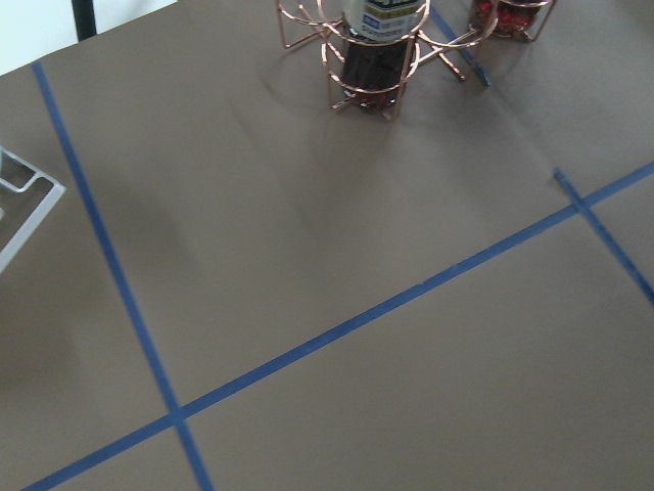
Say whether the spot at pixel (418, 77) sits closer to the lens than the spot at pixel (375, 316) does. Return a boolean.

false

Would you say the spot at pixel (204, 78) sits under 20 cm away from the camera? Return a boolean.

false

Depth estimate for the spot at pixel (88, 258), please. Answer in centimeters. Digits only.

42.8

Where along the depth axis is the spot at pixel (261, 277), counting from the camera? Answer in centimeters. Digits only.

41.8

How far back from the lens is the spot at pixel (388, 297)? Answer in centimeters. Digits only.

40.9

